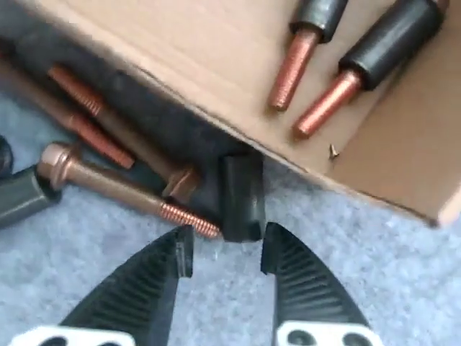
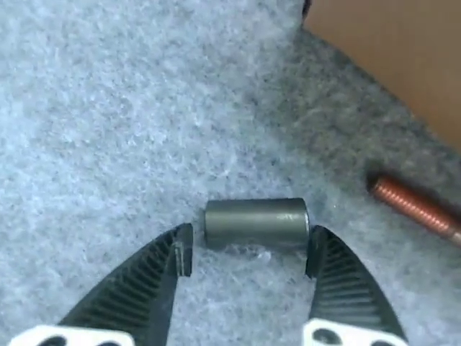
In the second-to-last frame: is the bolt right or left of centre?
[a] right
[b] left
[b] left
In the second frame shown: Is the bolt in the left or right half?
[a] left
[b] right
[b] right
